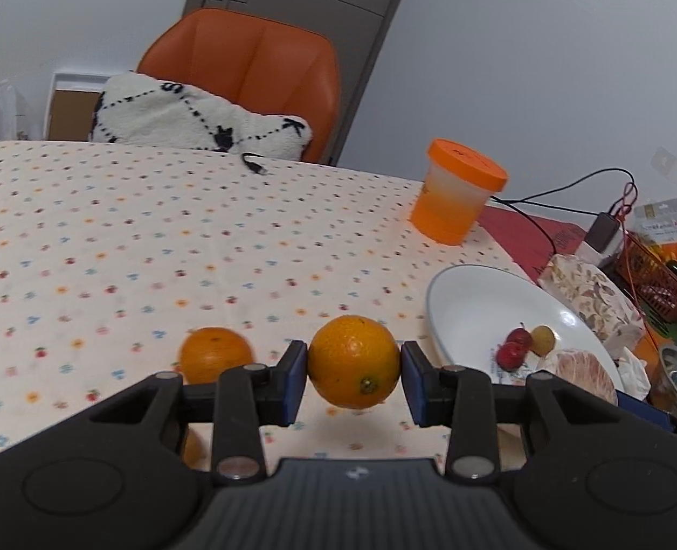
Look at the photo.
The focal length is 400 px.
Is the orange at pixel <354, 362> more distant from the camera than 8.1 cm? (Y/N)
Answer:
Y
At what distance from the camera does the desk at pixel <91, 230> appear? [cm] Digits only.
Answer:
28.4
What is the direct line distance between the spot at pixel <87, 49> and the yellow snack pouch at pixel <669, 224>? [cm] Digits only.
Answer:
190.6
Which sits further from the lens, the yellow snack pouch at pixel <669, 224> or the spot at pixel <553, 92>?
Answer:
spot at pixel <553, 92>
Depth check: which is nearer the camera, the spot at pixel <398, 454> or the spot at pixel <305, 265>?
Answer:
spot at pixel <398, 454>
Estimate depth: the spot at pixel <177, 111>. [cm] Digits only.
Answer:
71.0
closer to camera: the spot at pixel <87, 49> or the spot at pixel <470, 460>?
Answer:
spot at pixel <470, 460>
